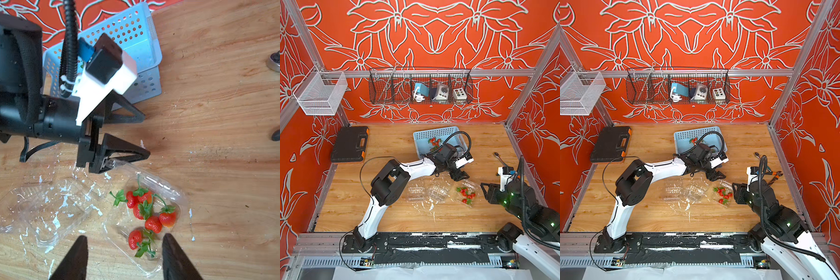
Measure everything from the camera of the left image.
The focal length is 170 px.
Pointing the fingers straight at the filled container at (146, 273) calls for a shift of 2.9 cm to the right and 17.8 cm down.
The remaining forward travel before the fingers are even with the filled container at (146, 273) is 8.4 cm.
